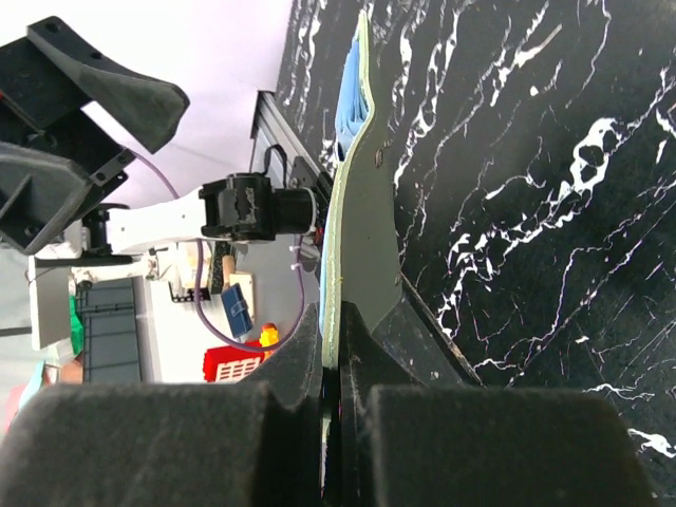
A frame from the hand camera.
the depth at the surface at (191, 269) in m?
1.109 m

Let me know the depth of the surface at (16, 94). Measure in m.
0.251 m

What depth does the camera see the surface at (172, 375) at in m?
2.422 m

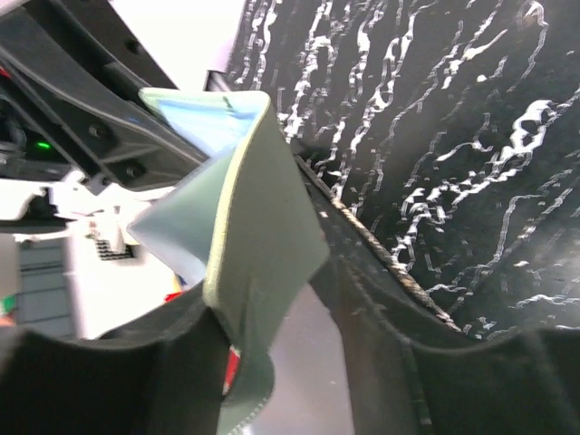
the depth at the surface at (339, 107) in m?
0.454 m

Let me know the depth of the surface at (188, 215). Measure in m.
0.159 m

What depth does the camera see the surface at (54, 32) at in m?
0.172 m

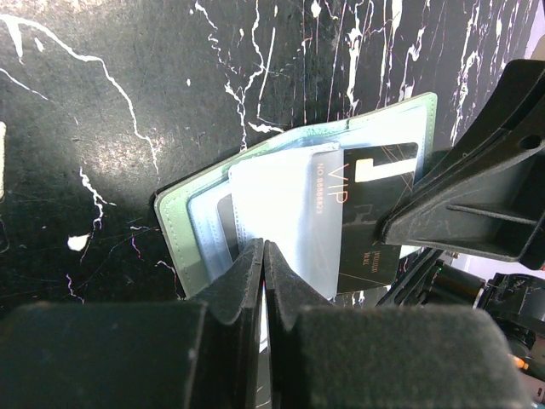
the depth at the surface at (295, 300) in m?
0.080 m

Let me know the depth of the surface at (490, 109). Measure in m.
0.182 m

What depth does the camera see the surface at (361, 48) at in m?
0.183 m

